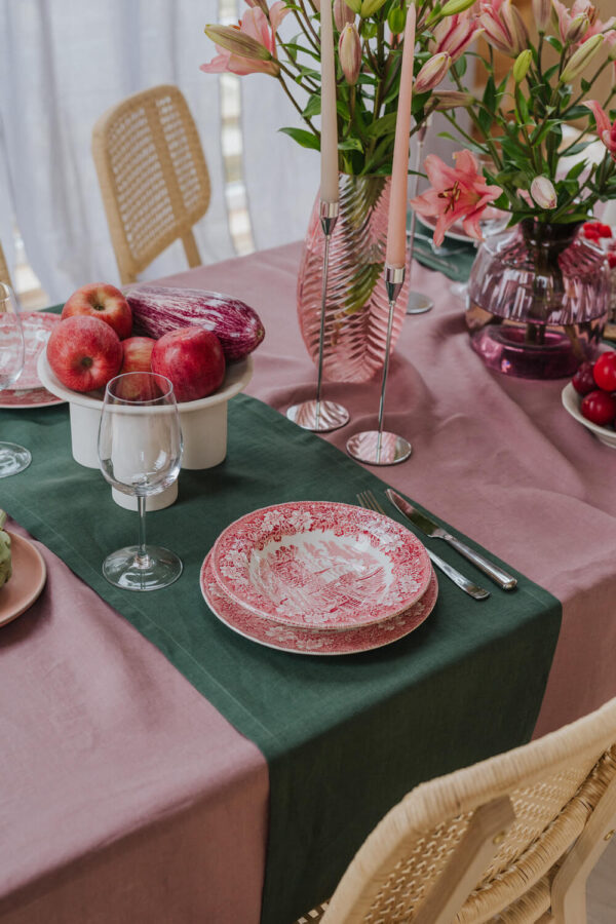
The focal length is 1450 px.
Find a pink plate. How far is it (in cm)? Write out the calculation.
Pixel: (313, 634)
Edge pixels: (213, 612), (420, 624)
Apparent size = sqrt((420 - 213)^2 + (624 - 612)^2) = 207 px
Physical size ≈ 20.7 cm
Depth = focal length * physical size / apparent size = 1450 * 20.7 / 207 = 145.0 cm
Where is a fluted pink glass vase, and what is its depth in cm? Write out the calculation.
Pixel: (349, 284)
Edge pixels: (345, 381), (355, 178)
Apparent size = sqrt((355 - 345)^2 + (381 - 178)^2) = 203 px
Physical size ≈ 26.1 cm
Depth = focal length * physical size / apparent size = 1450 * 26.1 / 203 = 186.4 cm
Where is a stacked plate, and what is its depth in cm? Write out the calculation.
Pixel: (319, 579)
Edge pixels: (202, 571), (436, 585)
Apparent size = sqrt((436 - 202)^2 + (585 - 571)^2) = 234 px
Physical size ≈ 24.5 cm
Depth = focal length * physical size / apparent size = 1450 * 24.5 / 234 = 151.8 cm
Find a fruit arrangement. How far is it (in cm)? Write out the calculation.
Pixel: (164, 342)
Edge pixels: (47, 342), (263, 336)
Apparent size = sqrt((263 - 47)^2 + (342 - 336)^2) = 216 px
Physical size ≈ 24.6 cm
Depth = focal length * physical size / apparent size = 1450 * 24.6 / 216 = 165.1 cm
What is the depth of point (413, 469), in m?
1.759
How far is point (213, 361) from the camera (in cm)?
161.1
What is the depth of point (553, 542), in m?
1.637
